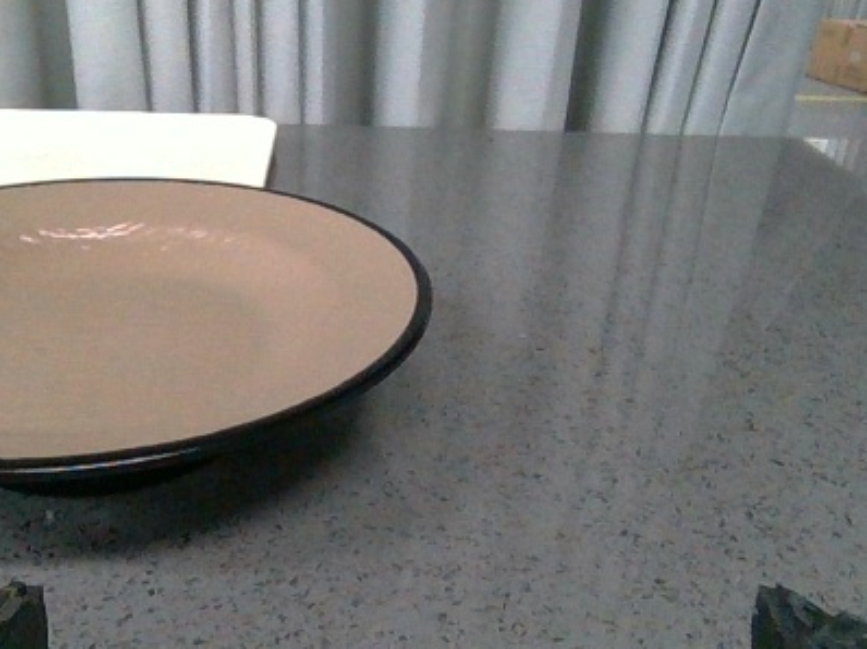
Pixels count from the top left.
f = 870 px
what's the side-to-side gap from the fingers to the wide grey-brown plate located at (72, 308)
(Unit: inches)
3.9 inches left
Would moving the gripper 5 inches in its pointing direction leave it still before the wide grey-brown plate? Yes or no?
Yes
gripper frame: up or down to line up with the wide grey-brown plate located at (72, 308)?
Down
